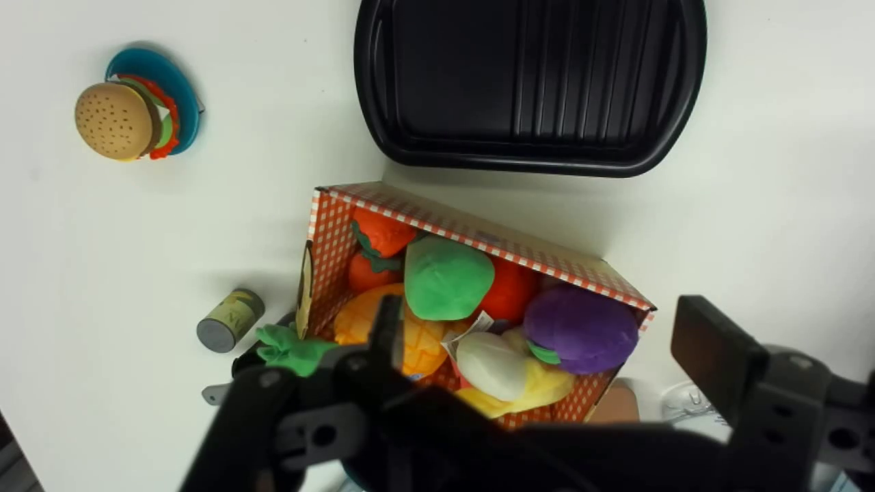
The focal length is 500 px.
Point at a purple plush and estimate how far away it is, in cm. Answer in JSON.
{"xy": [581, 330], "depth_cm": 36.1}
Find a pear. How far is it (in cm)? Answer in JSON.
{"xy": [447, 279], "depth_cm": 35.5}
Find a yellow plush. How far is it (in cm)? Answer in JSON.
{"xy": [519, 392], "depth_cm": 38.6}
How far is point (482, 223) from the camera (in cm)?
44.7
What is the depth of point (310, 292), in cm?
38.1
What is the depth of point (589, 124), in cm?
40.7
